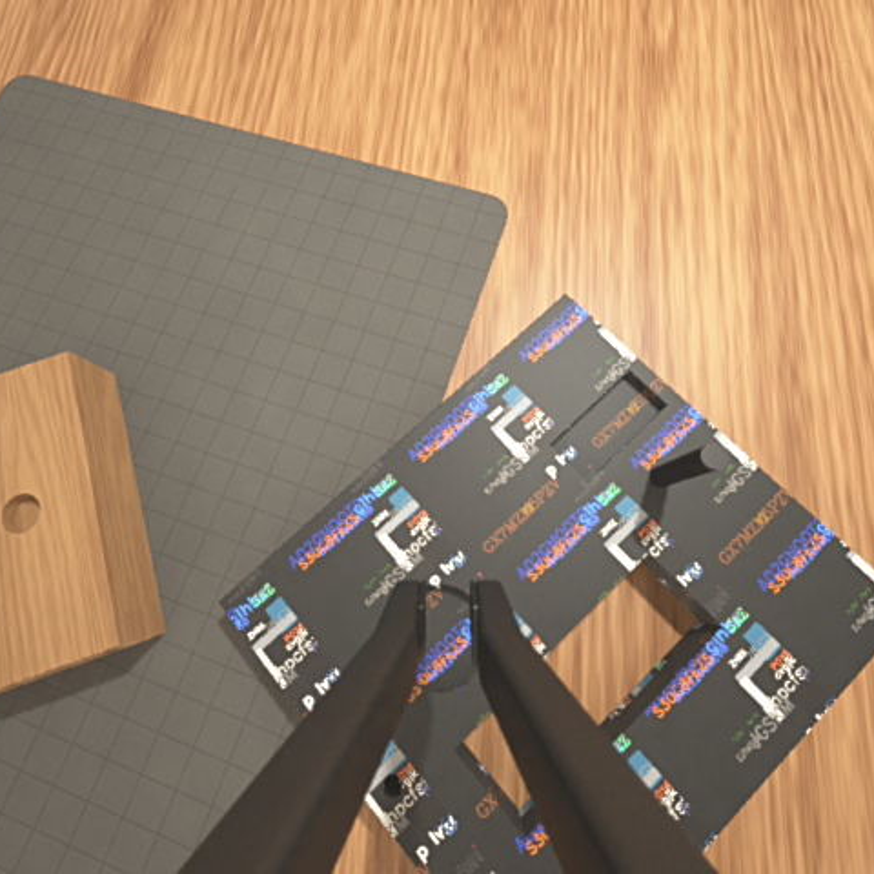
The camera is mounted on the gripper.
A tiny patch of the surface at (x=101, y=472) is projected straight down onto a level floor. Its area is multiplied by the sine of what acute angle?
0 degrees

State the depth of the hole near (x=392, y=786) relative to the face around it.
0.8 cm

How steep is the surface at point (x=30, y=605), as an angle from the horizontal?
0 degrees

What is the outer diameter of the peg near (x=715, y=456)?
0.9 cm

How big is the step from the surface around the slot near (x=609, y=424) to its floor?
0.6 cm

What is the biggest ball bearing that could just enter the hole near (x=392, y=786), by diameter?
0.8 cm

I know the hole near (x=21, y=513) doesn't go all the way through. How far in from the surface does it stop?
0.7 cm

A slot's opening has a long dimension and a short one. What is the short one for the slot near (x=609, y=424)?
2.3 cm

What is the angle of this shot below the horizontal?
76 degrees

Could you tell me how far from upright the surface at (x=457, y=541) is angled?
90 degrees

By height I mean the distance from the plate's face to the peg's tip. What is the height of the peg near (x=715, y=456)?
4.6 cm

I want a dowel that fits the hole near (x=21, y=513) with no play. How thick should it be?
1.7 cm

